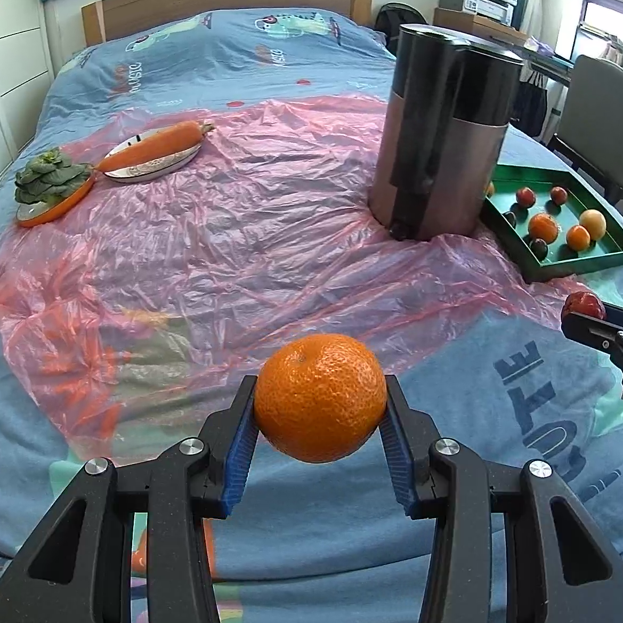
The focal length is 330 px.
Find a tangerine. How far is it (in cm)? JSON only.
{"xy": [319, 396], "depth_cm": 9.0}
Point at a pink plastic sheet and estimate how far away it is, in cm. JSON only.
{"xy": [135, 309], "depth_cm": 28.6}
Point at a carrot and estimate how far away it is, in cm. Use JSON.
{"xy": [174, 138], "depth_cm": 45.6}
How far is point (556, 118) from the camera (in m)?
1.358
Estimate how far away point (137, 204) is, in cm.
38.5
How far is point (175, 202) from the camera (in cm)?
38.6
